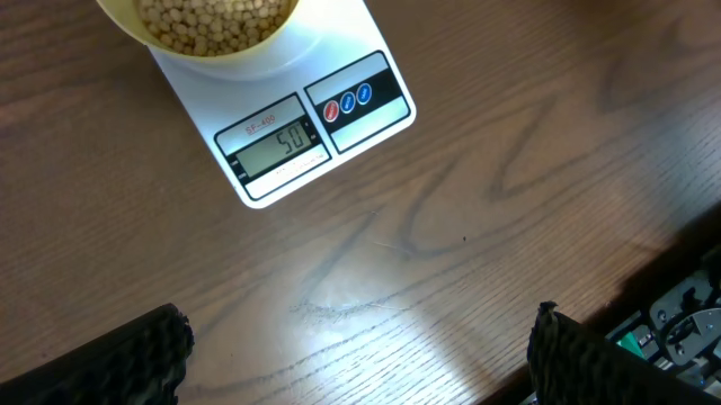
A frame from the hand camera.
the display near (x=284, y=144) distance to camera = 270 millimeters
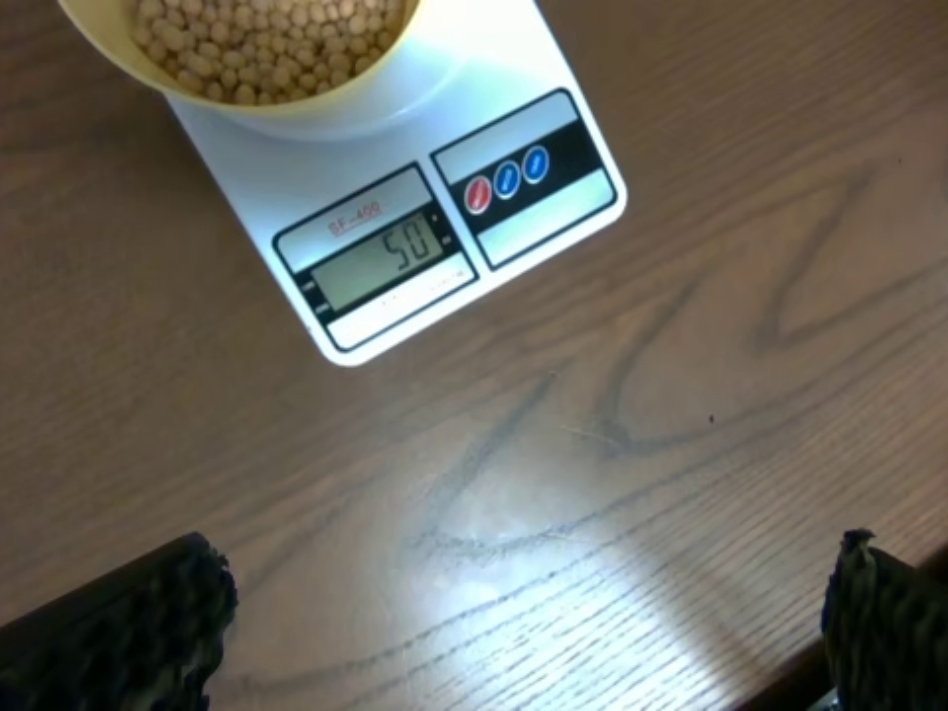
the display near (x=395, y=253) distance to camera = 269 millimeters
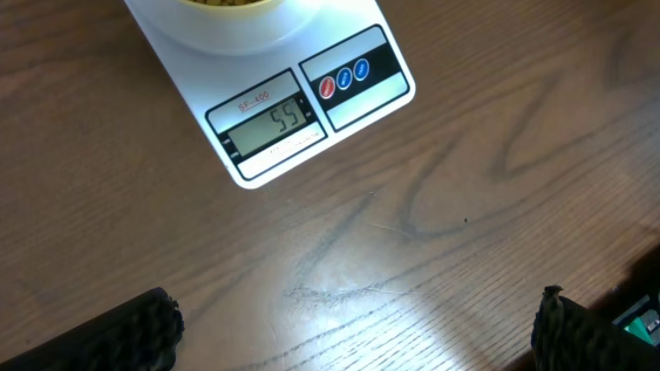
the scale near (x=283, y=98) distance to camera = 268 millimeters
